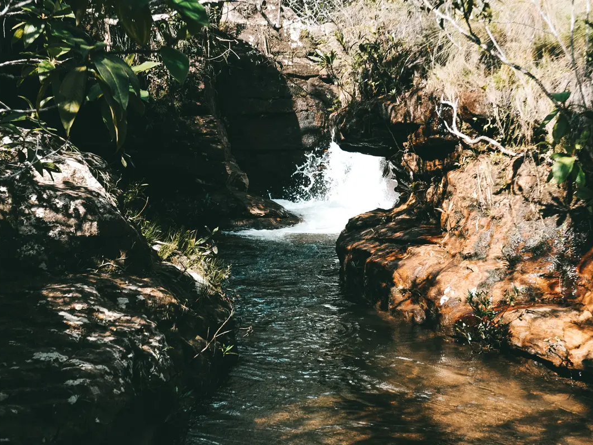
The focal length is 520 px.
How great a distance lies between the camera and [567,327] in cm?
461

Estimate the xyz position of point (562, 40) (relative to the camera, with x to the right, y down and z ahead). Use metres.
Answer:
(2.97, -2.03, 5.75)

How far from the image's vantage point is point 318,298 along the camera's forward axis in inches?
280

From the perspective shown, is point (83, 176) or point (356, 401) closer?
point (356, 401)

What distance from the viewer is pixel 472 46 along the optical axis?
712cm

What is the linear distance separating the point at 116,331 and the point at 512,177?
185 inches

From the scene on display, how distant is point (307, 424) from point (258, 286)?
3.91 meters

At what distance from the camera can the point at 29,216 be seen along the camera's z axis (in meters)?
4.11

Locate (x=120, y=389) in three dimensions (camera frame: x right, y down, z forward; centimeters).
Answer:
(-109, 103, 327)

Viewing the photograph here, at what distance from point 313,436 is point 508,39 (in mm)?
5403

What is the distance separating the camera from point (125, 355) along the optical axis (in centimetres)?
350

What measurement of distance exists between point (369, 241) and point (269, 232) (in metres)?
5.08

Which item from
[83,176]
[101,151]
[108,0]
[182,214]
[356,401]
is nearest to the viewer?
[108,0]

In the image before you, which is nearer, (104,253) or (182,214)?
(104,253)

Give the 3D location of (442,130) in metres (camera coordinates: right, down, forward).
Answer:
(2.01, -1.26, 7.15)

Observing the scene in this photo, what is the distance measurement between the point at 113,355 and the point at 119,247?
132 centimetres

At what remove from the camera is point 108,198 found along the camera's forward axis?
497cm

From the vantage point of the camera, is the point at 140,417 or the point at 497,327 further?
the point at 497,327

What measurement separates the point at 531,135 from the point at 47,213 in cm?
509

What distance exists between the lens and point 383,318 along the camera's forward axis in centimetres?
628

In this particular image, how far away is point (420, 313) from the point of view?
601 centimetres

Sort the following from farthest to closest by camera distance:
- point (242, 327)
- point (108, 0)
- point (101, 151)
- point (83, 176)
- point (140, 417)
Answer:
1. point (101, 151)
2. point (242, 327)
3. point (83, 176)
4. point (140, 417)
5. point (108, 0)

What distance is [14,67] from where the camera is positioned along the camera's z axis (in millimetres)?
8481
